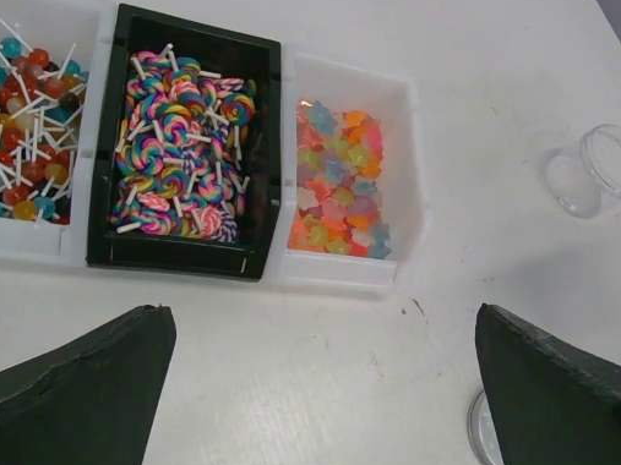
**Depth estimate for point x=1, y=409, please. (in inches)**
3.0 inches.

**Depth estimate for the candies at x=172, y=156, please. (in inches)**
16.1 inches.

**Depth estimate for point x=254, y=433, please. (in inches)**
14.9 inches.

